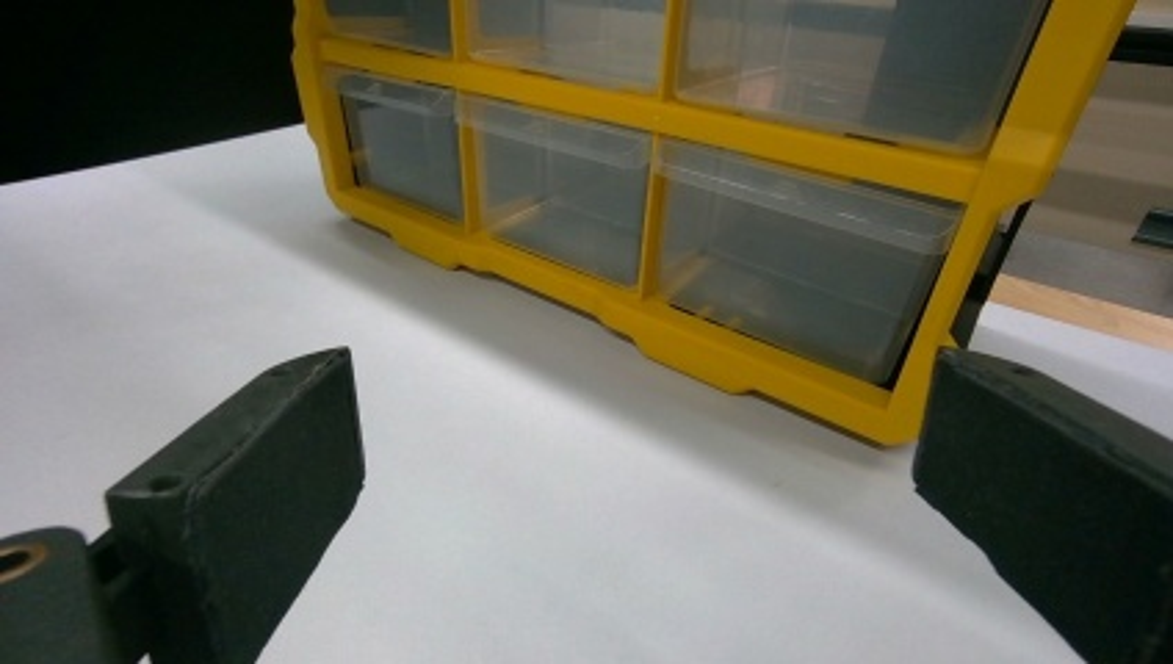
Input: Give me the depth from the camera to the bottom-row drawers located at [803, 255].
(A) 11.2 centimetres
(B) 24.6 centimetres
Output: B
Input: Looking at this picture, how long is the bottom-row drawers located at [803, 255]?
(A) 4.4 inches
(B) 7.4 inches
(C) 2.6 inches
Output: A
